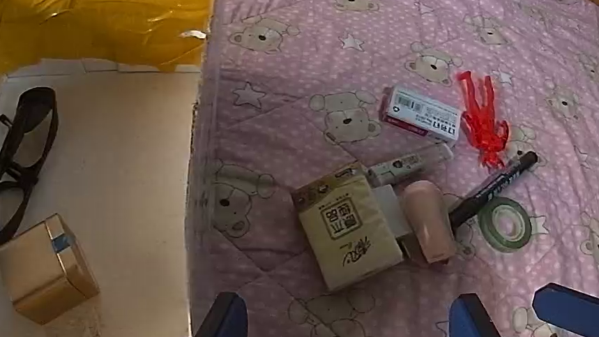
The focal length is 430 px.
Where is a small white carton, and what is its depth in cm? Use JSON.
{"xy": [420, 114], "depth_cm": 37.1}
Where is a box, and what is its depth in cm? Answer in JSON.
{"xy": [201, 107], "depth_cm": 20.1}
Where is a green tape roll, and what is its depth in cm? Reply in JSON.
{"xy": [507, 220], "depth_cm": 35.2}
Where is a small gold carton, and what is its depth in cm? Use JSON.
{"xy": [47, 269], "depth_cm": 20.2}
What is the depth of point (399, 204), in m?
0.315
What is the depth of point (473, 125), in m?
0.387
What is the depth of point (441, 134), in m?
0.369
